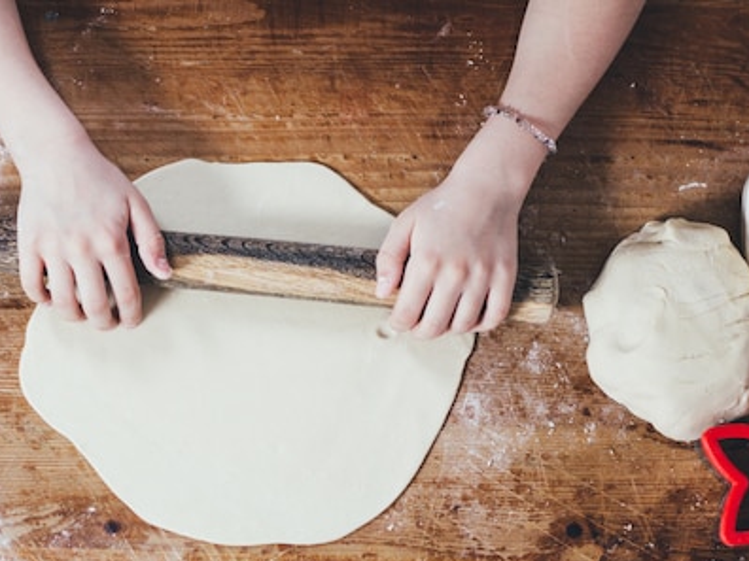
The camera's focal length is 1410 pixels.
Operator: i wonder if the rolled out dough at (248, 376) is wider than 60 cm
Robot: no
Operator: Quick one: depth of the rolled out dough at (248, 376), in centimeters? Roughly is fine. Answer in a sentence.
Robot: The z-distance from the camera to the rolled out dough at (248, 376) is 84 cm.
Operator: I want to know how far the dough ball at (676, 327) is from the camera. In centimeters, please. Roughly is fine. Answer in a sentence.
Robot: The dough ball at (676, 327) is at a depth of 80 cm.
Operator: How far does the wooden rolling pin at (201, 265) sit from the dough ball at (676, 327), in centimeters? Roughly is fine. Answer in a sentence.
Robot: The direct distance between the dough ball at (676, 327) and the wooden rolling pin at (201, 265) works out to 27 cm.
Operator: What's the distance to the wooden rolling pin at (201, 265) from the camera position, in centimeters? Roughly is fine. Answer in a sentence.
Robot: The wooden rolling pin at (201, 265) lies at roughly 79 cm from the camera.
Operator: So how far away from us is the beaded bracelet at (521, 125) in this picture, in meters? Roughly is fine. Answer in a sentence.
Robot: Measured from the camera, the beaded bracelet at (521, 125) is 0.82 m away.
